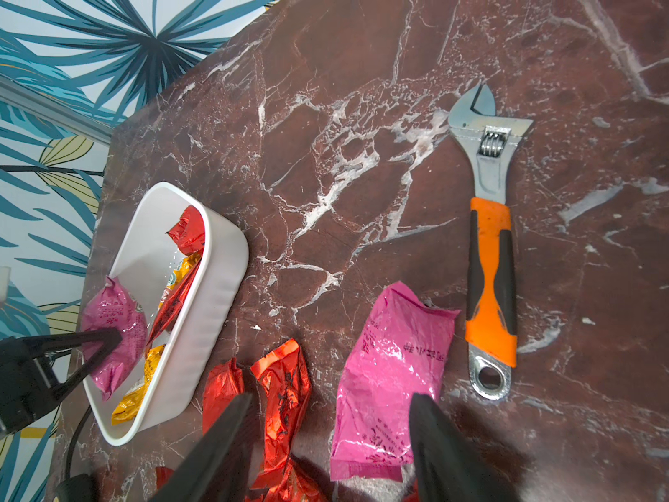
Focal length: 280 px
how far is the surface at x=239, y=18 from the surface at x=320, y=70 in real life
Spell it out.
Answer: twenty-three centimetres
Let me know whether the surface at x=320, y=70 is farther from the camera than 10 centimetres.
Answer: yes
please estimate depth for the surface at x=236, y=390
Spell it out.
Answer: twenty-six centimetres
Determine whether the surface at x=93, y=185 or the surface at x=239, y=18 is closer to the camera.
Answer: the surface at x=239, y=18
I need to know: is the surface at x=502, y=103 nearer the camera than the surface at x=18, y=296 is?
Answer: yes
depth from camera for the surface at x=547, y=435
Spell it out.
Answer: seventeen centimetres
